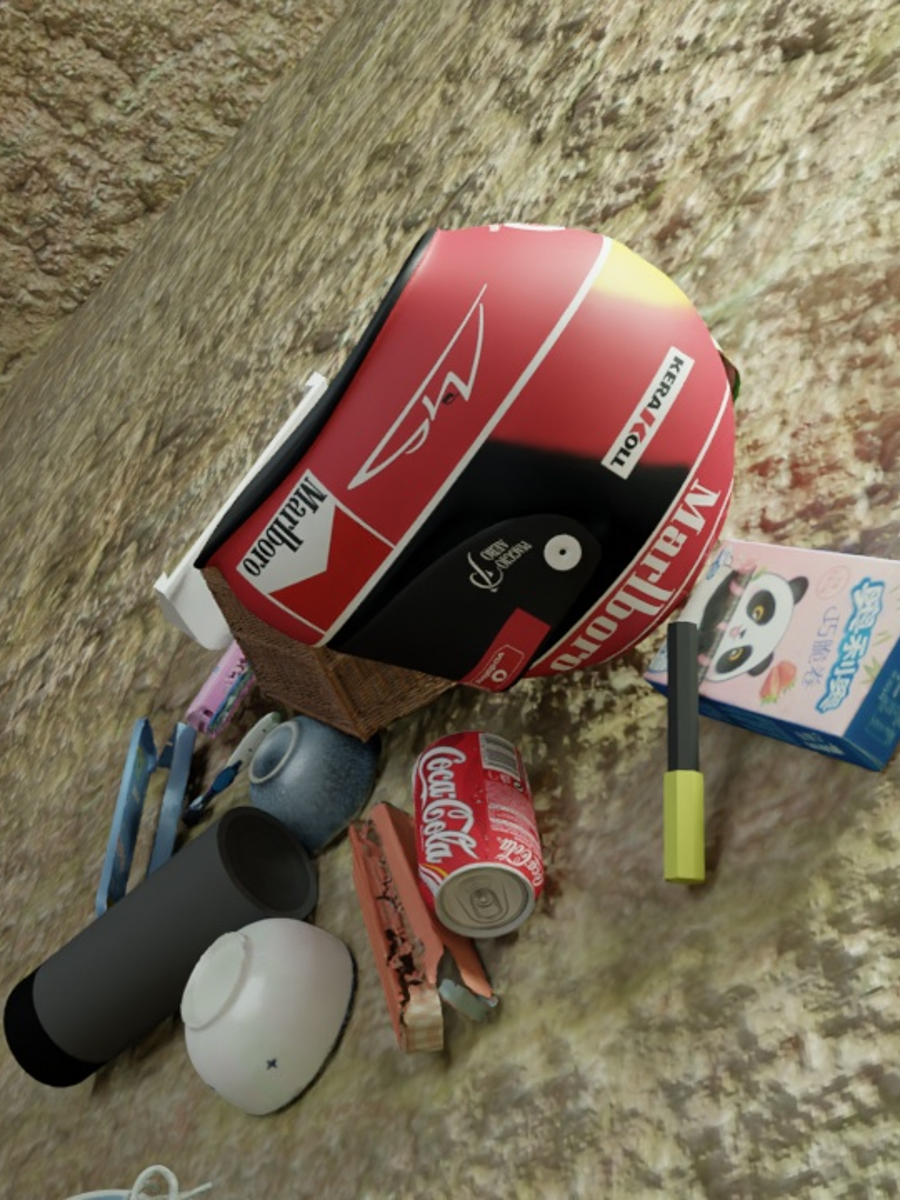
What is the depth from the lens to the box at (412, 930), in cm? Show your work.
Edge pixels: (350, 830), (445, 1046)
Real size across the view: about 12.9 cm
Apparent size = sqrt((445 - 350)^2 + (1046 - 830)^2) = 236 px
Focal length: about 1530 px
Depth = focal length * real size / apparent size = 1530 * 12.9 / 236 = 83.6 cm
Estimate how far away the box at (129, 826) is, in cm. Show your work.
Edge pixels: (148, 718), (103, 912)
Real size across the view: about 15.5 cm
Apparent size = sqrt((148 - 103)^2 + (912 - 718)^2) = 199 px
Depth = focal length * real size / apparent size = 1530 * 15.5 / 199 = 119.2 cm
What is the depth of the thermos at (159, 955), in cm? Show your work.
Edge pixels: (9, 1050), (298, 836)
Real size across the view: about 23.9 cm
Apparent size = sqrt((298 - 9)^2 + (1050 - 836)^2) = 360 px
Depth = focal length * real size / apparent size = 1530 * 23.9 / 360 = 101.6 cm
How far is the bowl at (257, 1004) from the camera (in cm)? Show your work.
Edge pixels: (267, 918), (267, 1114)
Real size across the view: about 11.5 cm
Apparent size = 1114 - 918 = 196 px
Depth = focal length * real size / apparent size = 1530 * 11.5 / 196 = 89.8 cm
